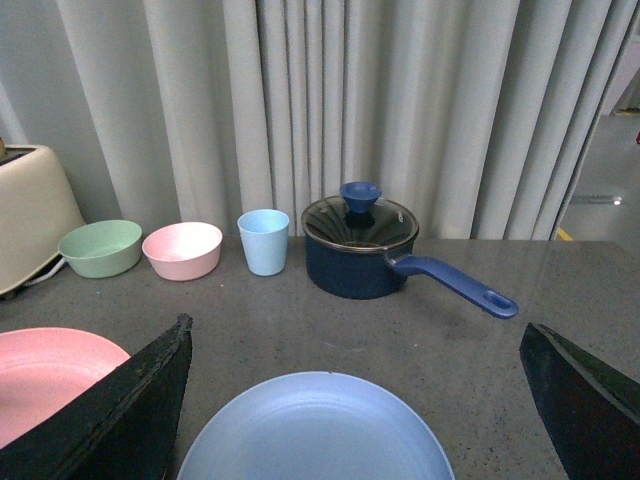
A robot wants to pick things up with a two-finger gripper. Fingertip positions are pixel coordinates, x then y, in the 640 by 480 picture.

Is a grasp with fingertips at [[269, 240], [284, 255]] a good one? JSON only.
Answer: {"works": true}

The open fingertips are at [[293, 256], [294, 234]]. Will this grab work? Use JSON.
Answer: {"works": false, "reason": "slips"}

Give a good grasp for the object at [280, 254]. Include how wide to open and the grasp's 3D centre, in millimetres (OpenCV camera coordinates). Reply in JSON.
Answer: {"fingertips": [[236, 250], [294, 244]], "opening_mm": 85, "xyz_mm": [-80, 4, 584]}

